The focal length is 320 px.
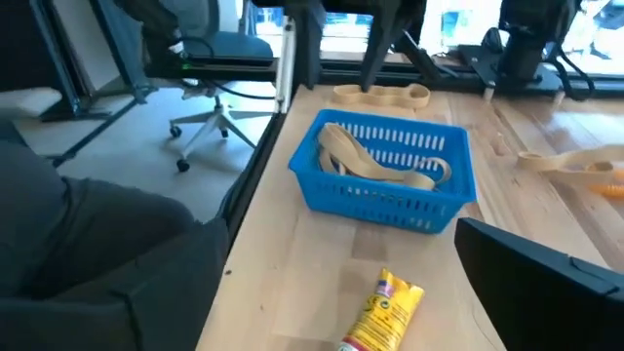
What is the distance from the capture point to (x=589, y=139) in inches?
16.12

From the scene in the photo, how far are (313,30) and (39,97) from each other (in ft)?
2.104

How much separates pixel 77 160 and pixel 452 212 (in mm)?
1944

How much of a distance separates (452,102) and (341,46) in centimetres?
25.2

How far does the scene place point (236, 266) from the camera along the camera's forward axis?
0.851 ft

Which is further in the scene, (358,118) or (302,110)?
(302,110)

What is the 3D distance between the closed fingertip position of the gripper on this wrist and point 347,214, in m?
0.186

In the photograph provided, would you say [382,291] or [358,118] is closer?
[382,291]

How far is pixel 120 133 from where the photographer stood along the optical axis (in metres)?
1.840

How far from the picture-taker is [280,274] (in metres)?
0.254

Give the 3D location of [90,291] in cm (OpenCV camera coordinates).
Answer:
(-4.3, 2.2, 5.9)

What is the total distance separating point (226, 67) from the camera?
1.845 ft

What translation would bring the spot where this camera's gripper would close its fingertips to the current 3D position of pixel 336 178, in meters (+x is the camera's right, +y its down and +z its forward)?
(0.005, -0.016, 0.151)

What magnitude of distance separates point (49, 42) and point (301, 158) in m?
2.285

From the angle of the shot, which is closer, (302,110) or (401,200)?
(401,200)

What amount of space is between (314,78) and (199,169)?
1.473 metres

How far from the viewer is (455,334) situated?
0.216 m

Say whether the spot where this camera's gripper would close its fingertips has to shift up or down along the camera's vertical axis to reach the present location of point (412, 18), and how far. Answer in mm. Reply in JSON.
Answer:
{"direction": "up", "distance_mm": 129}

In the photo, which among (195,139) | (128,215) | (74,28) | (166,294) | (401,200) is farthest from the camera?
(74,28)

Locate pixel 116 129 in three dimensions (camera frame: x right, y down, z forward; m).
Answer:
(-1.210, -0.276, 1.878)

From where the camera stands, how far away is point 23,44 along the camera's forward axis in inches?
69.34

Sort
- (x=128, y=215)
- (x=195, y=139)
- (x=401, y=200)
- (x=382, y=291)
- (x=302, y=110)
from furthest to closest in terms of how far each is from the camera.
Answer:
(x=195, y=139), (x=302, y=110), (x=128, y=215), (x=401, y=200), (x=382, y=291)

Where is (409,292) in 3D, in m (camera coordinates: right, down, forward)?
(0.063, 0.081, 0.218)

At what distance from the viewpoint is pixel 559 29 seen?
17.57 inches

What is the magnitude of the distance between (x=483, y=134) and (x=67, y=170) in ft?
6.134

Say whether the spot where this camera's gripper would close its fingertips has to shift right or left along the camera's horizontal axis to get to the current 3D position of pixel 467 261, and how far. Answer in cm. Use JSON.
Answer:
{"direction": "right", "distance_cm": 3.7}

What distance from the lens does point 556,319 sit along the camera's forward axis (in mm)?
68
